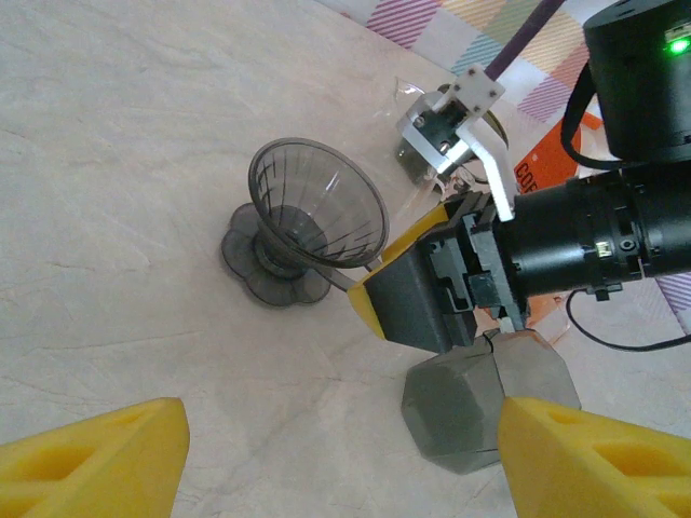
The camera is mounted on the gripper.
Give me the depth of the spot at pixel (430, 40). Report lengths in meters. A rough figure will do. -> It's 0.69 meters away.
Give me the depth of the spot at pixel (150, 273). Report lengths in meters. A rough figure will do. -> It's 0.28 meters away.
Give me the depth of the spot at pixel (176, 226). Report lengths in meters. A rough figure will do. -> It's 0.31 meters away.
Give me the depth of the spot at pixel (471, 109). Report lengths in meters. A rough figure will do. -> It's 0.20 meters away.
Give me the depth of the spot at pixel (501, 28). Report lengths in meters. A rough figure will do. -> It's 0.68 meters away.
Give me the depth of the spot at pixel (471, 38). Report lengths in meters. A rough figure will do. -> It's 0.69 meters away.
